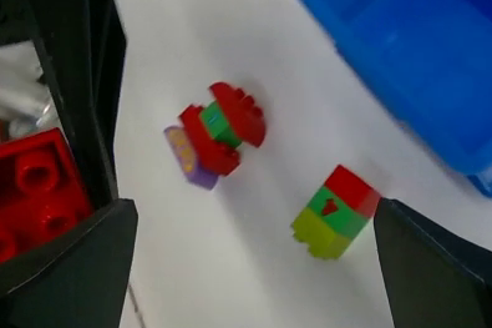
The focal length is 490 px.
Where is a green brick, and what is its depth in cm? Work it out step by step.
Location: (213, 119)
Opposite edges: (206, 107), (231, 146)
Size in pixels = √((231 − 206)² + (146 − 107)²) = 46 px
Actual size ≈ 4.0 cm
Depth = focal length × actual size ÷ size in pixels = 490 × 4.0 ÷ 46 = 42.6 cm
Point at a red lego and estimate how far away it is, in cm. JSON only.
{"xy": [9, 196], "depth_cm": 12.3}
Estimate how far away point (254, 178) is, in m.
0.414
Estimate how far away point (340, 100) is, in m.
0.394
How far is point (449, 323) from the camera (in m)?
0.095
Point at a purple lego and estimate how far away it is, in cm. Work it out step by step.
Location: (197, 175)
Opposite edges: (165, 129), (211, 188)
Size in pixels = √((211 − 165)² + (188 − 129)²) = 75 px
Actual size ≈ 6.8 cm
Depth = focal length × actual size ÷ size in pixels = 490 × 6.8 ÷ 75 = 44.4 cm
